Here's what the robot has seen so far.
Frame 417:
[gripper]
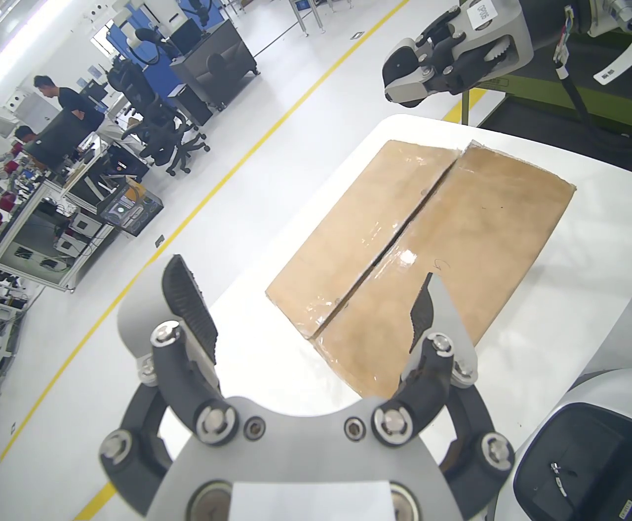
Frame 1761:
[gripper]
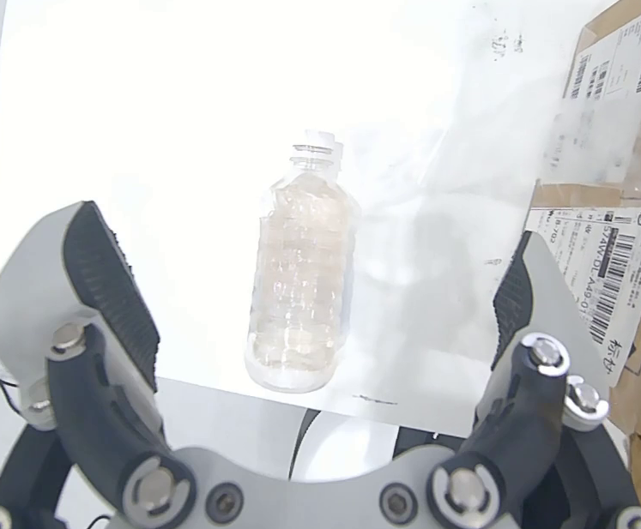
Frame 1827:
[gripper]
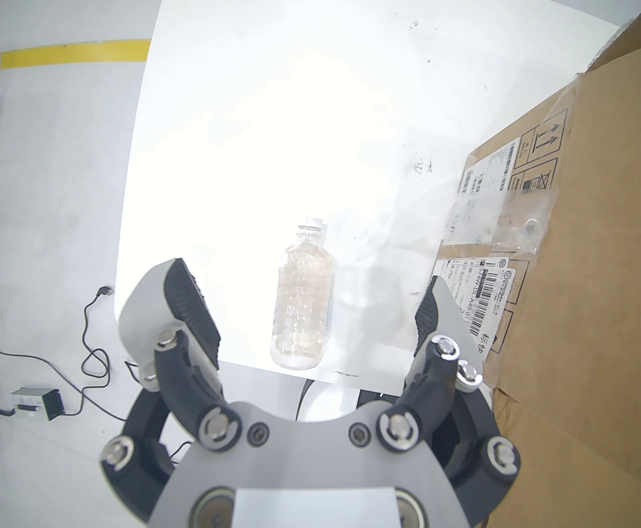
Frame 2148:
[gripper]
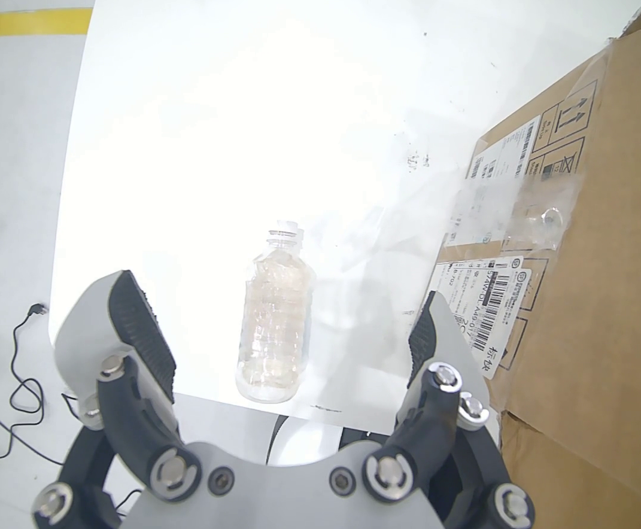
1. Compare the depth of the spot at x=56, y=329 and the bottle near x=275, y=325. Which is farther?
The spot at x=56, y=329
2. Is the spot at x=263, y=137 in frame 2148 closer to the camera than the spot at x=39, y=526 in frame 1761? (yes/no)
No
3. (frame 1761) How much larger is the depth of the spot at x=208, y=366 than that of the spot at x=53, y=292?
27 centimeters
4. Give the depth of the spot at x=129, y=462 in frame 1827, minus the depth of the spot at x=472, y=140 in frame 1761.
-25 centimeters
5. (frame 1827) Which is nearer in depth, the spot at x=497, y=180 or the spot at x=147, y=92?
The spot at x=497, y=180
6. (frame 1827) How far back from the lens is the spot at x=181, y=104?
32 centimeters
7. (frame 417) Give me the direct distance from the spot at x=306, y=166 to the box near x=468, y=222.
164 centimeters
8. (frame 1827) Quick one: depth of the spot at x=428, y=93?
30 centimeters
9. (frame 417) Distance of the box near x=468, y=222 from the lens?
25 centimeters
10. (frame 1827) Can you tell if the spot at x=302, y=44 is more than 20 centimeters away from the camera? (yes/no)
Yes
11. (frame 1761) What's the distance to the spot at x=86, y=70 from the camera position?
31 centimeters
